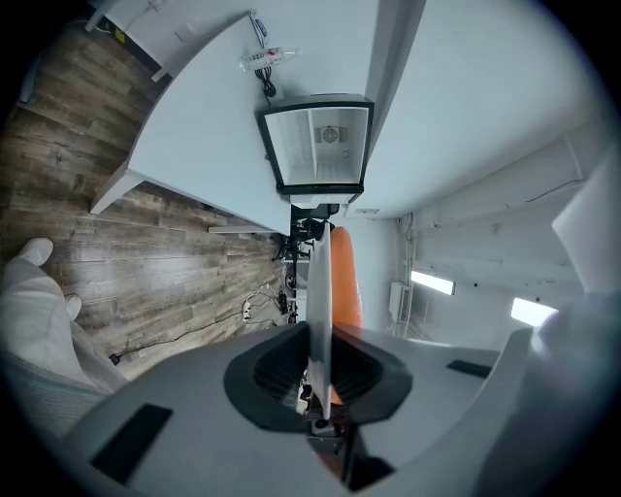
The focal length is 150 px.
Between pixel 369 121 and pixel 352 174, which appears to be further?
pixel 352 174

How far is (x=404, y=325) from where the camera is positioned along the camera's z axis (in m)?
3.33

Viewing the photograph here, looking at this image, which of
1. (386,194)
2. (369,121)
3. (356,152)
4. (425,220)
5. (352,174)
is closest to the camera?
(369,121)

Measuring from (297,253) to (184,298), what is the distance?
2.01 m

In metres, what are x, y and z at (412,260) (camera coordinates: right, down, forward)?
(2.505, 0.280, 3.191)

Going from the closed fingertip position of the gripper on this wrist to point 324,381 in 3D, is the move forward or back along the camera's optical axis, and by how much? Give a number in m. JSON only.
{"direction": "back", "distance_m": 0.029}

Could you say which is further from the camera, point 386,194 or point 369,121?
point 386,194

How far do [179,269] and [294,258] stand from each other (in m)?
2.04

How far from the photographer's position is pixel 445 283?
1.71 meters

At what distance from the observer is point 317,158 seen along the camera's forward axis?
32.78 inches

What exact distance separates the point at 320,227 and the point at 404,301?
9.768 ft

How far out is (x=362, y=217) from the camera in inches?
153.59

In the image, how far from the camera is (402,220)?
144.30 inches

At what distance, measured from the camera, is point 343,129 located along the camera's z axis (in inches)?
26.01

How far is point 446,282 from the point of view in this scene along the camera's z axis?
1.69 m

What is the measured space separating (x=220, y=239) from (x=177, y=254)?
505 millimetres

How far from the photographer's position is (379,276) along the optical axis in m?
3.96

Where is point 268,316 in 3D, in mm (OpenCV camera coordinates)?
(-758, 1194, 2394)

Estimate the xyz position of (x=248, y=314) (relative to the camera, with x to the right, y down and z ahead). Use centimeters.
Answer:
(-82.2, 85.5, 175.5)

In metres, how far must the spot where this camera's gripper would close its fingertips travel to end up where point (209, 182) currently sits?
0.42

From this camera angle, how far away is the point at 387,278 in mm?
3935

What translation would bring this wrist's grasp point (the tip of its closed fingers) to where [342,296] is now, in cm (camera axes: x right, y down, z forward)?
(1.7, -1.5, 0.6)

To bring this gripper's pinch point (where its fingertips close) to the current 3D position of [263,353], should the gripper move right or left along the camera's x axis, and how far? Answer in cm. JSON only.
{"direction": "left", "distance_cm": 3.2}

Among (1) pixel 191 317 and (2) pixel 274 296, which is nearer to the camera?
(1) pixel 191 317

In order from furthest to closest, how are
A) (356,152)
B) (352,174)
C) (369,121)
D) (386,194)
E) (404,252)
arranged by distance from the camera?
(404,252) > (386,194) > (352,174) > (356,152) > (369,121)

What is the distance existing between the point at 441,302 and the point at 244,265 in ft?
11.55

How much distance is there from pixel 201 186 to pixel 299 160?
0.72 meters
